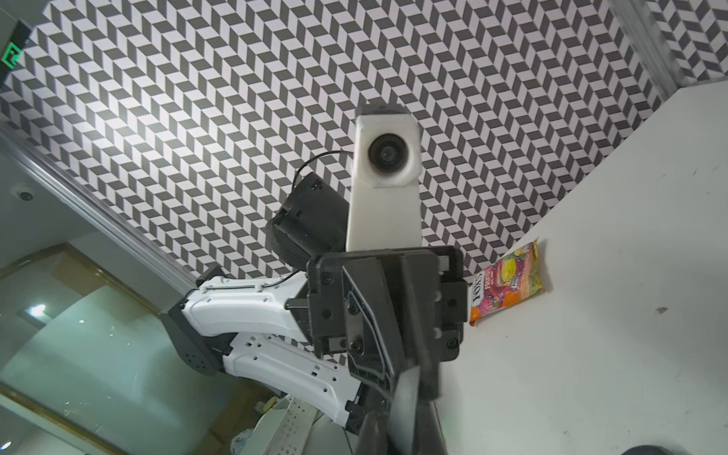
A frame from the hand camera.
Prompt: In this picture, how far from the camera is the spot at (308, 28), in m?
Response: 0.550m

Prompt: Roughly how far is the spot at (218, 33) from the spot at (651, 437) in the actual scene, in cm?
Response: 74.8cm

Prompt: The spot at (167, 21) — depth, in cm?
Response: 52.7cm

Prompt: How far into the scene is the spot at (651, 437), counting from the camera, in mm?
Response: 260mm

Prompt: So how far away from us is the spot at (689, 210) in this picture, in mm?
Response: 384mm

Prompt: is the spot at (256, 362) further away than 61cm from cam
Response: no

